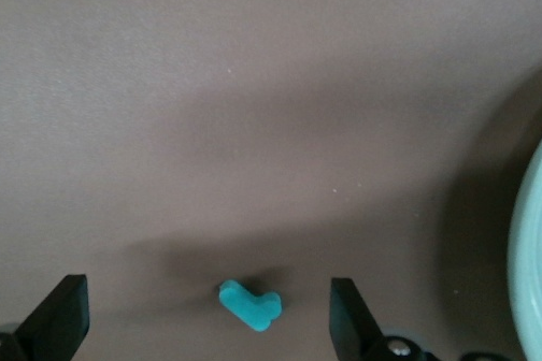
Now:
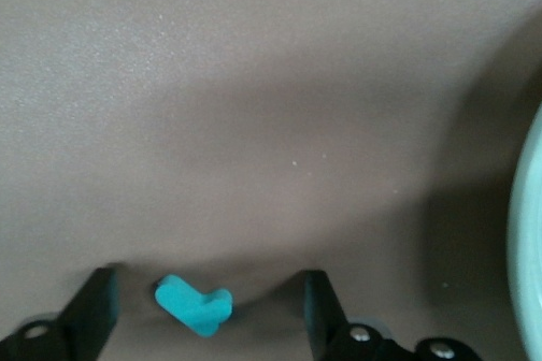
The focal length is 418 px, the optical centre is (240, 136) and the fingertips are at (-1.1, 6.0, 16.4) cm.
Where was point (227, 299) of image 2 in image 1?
[277, 300]
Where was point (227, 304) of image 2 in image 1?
[277, 304]
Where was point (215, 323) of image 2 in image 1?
[267, 320]
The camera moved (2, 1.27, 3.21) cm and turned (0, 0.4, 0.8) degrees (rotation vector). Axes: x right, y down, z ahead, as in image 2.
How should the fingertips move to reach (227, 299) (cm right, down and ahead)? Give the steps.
Same point in image 1: (277, 300)
Lens distortion: small
With the camera's turn undone = (277, 300) rotated by (0, -0.4, -0.8) degrees = (276, 299)
Shift in x = 276 − 227 = 49 px
Pixels from centre = 276 − 240 = 36 px
Depth = (focal length × move right − pixels from centre × move ahead) ÷ shift = (418 × 2 − 36 × 3.21) ÷ 49 = (836 − 115.56) ÷ 49 = 720.44 ÷ 49 = 14.7 cm
Right of the camera = (x − centre x) × depth ÷ focal length = (227 − 240) × 14.7 ÷ 418 = -0.5 cm
Down from the camera = (y − centre y) × depth ÷ focal length = (299 − 136) × 14.7 ÷ 418 = 5.7 cm
From the fingertips = (right, down, depth) − fingertips = (-0.5, 5.7, 14.7) − (-1.1, 6.0, 16.4) = (0.6, -0.3, -1.7) cm
If I closed now, would that point be between the fingertips? yes
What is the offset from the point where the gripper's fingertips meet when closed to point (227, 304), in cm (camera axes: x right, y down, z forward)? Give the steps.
Same point in image 1: (277, 304)
Lens distortion: small
With the camera's turn undone = (277, 304) rotated by (0, -0.4, -0.8) degrees = (276, 303)
Shift in x = 276 − 227 = 49 px
Pixels from centre = 276 − 240 = 36 px
Depth = (focal length × move right − pixels from centre × move ahead) ÷ shift = (418 × 2 − 36 × 3.21) ÷ 49 = (836 − 115.56) ÷ 49 = 720.44 ÷ 49 = 14.7 cm
Right of the camera = (x − centre x) × depth ÷ focal length = (227 − 240) × 14.7 ÷ 418 = -0.5 cm
Down from the camera = (y − centre y) × depth ÷ focal length = (304 − 136) × 14.7 ÷ 418 = 5.9 cm
From the fingertips = (right, down, depth) − fingertips = (-0.5, 5.9, 14.7) − (-1.1, 6.0, 16.4) = (0.6, -0.1, -1.7) cm
If I closed now, would that point be between the fingertips? yes
